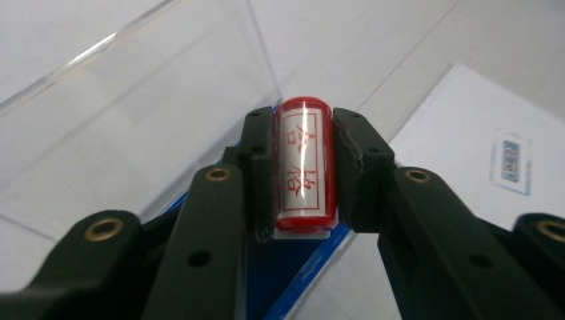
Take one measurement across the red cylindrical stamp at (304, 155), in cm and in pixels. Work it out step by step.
True span ≈ 5.0 cm
Edges: (303, 96), (306, 232)
Apparent span = √((306 - 303)² + (232 - 96)²) = 136 px
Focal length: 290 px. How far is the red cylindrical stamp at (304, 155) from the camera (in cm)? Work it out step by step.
Depth = focal length · true span / apparent span = 290 · 5.0 / 136 = 10.7 cm
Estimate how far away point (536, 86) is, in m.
0.22
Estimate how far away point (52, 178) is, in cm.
17.8
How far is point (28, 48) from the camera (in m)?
0.22
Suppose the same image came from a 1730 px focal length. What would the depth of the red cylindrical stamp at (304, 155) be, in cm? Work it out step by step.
Depth = focal length · true span / apparent span = 1730 · 5.0 / 136 = 63.6 cm
